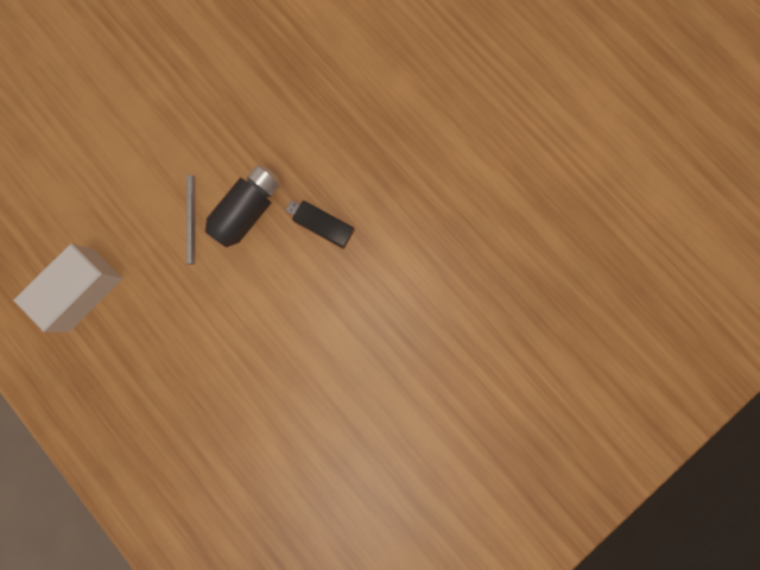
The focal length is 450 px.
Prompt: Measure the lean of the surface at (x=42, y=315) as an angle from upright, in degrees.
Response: Roughly 90°

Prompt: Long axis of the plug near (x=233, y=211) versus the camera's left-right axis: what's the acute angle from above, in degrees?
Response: Roughly 52°

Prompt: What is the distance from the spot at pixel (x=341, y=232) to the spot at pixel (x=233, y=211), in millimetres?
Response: Roughly 63 millimetres

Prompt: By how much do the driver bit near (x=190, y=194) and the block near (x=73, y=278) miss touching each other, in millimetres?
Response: Roughly 41 millimetres

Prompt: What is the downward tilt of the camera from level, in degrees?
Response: Roughly 83°

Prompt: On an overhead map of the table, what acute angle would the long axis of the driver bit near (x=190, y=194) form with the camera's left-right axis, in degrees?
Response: Roughly 87°

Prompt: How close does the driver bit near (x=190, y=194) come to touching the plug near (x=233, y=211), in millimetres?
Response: Roughly 13 millimetres

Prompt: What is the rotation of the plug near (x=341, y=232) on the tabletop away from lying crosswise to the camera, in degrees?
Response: Roughly 29°

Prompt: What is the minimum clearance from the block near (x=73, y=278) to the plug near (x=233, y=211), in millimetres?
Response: Roughly 61 millimetres

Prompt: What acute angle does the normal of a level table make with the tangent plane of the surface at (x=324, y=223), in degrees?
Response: Roughly 90°

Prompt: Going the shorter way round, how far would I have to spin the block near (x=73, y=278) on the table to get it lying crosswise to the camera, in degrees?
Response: Roughly 47°

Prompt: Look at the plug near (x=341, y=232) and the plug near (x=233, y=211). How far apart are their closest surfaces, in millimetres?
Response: Roughly 9 millimetres

